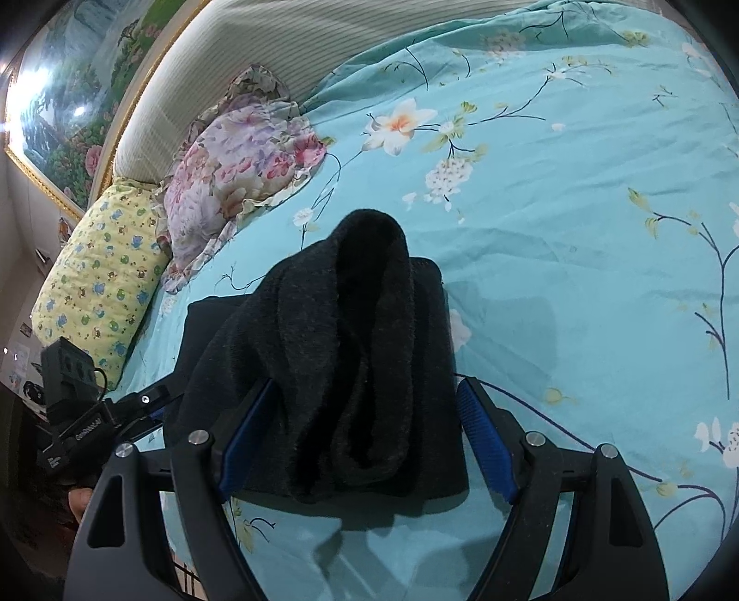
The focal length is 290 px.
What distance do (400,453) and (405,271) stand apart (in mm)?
69

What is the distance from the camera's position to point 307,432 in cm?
9.0

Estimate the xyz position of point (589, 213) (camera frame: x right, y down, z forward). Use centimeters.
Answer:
(12.7, -5.2, 11.9)

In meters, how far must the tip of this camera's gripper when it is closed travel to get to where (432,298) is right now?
0.05

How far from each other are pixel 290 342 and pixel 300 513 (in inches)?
5.17

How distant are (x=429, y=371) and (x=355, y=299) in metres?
0.04

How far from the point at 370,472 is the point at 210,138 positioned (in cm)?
56.6

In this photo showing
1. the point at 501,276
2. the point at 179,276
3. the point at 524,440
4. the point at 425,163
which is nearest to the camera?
the point at 524,440

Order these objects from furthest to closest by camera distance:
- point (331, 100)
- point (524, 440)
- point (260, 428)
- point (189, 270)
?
point (189, 270)
point (331, 100)
point (260, 428)
point (524, 440)

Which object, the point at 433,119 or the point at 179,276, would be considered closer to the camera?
the point at 433,119

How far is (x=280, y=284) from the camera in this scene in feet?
0.38

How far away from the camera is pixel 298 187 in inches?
14.72

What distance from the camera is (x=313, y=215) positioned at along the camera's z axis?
0.32 metres

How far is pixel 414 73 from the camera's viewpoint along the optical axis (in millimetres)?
313

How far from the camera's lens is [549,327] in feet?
0.37

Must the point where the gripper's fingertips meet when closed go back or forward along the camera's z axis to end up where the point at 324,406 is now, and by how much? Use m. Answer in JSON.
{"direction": "back", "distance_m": 0.038}

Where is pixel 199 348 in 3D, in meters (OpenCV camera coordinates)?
(-0.136, 0.036, 0.199)

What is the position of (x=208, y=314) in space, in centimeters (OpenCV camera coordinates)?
(-13.0, 0.8, 20.7)

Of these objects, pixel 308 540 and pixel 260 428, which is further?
pixel 308 540

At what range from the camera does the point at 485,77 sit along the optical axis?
0.25 metres

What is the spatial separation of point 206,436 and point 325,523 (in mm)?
118

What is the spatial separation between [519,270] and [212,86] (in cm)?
59.1

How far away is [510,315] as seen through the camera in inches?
5.09

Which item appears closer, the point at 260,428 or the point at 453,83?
the point at 260,428

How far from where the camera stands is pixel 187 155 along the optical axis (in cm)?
43.4

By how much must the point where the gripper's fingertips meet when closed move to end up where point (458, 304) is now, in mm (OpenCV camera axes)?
(50, -36, 24)

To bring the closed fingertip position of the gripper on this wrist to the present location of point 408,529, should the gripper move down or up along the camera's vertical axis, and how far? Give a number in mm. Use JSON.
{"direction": "down", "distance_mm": 76}
